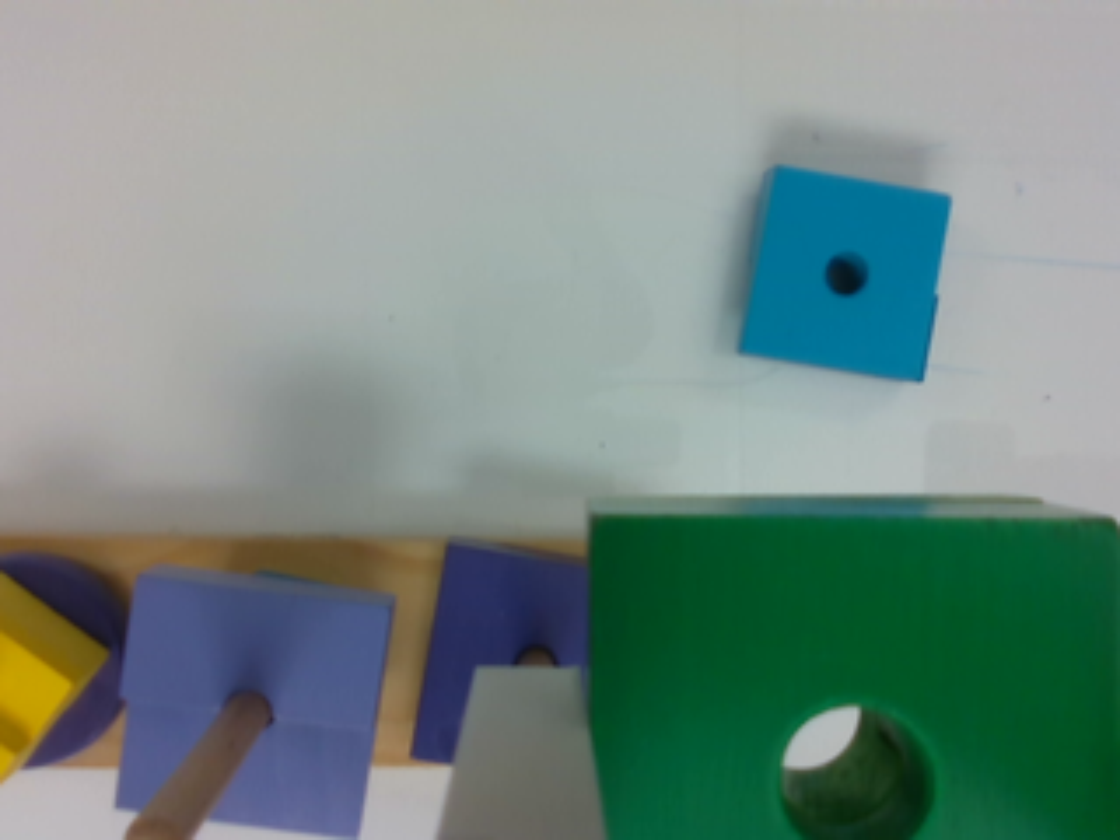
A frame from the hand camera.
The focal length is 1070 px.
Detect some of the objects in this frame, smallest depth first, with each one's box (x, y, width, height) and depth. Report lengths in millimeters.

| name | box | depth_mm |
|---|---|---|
| blue block | [116, 567, 280, 269] | 325 |
| yellow block | [0, 574, 108, 206] | 344 |
| purple block | [0, 553, 126, 213] | 371 |
| purple block | [413, 542, 175, 221] | 383 |
| wooden peg board | [0, 536, 584, 230] | 397 |
| blue block | [742, 168, 210, 214] | 411 |

